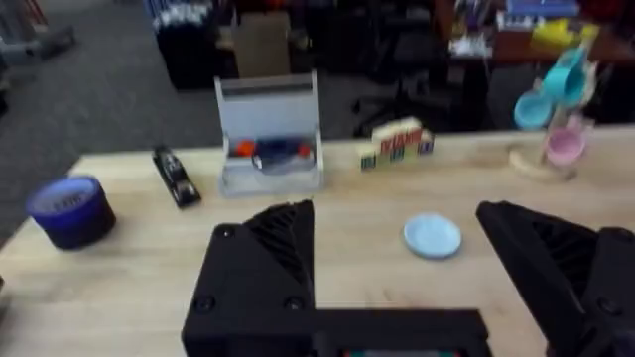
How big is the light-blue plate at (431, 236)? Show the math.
Physical size ≈ 8.2 cm
Opposite edges: (403, 236), (461, 236)
Size in the image = 461 - 403 = 58 px
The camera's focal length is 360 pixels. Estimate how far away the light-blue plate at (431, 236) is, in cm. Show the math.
Depth = focal length * physical size / size in the image = 360 * 8.2 / 58 = 50.9 cm
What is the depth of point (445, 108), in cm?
232.9
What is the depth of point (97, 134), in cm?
259.8
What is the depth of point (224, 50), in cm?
321.0
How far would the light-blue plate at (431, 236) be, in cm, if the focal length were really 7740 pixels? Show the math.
Depth = focal length * physical size / size in the image = 7740 * 8.2 / 58 = 1094.3 cm
